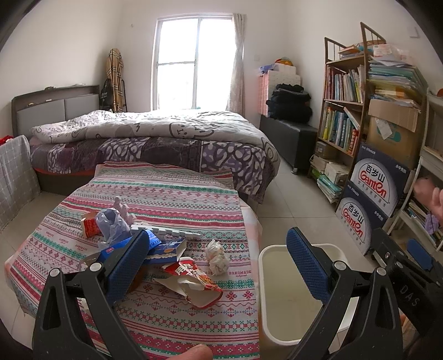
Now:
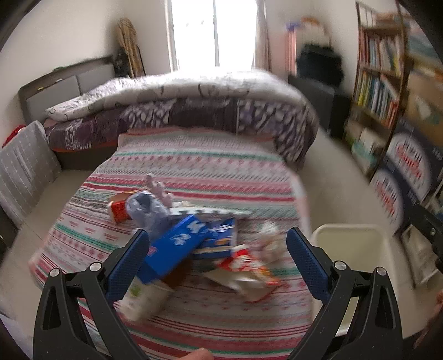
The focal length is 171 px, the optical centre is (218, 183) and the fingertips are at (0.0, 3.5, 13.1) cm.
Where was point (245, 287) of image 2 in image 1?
[187, 290]
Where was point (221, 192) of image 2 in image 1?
[178, 218]
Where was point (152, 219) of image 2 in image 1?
[115, 230]
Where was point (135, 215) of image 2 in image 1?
[102, 226]
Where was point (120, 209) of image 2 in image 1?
[91, 224]
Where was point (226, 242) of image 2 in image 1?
[172, 250]
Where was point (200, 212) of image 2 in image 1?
[155, 230]
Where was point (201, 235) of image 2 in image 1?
[153, 246]
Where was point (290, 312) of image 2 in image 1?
[236, 319]
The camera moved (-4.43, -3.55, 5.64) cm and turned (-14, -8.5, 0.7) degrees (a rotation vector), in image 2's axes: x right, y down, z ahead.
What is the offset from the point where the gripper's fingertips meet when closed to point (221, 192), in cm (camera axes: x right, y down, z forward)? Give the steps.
In image 1: (178, 218)
Lens distortion: too large to triangulate
Depth by eye ≈ 37.7 cm
Right of the camera ≈ 0.8 cm
Down from the camera ≈ 1.9 cm
Offset = (right, down, depth) - fingertips = (0.8, 1.9, 37.7) - (0.0, 3.5, 13.1) = (0.8, -1.6, 24.6) cm
Would the fingertips close on that exact spot? no
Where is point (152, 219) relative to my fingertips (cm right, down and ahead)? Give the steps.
In image 1: (115, 230)
Lens distortion: too large to triangulate
Depth by eye ≈ 24.0 cm
Right of the camera ≈ -9.8 cm
Down from the camera ≈ 5.4 cm
Offset = (right, down, depth) - fingertips = (-9.8, 5.4, 24.0) - (0.0, 3.5, 13.1) = (-9.8, 1.9, 10.9) cm
Would the fingertips close on that exact spot? no
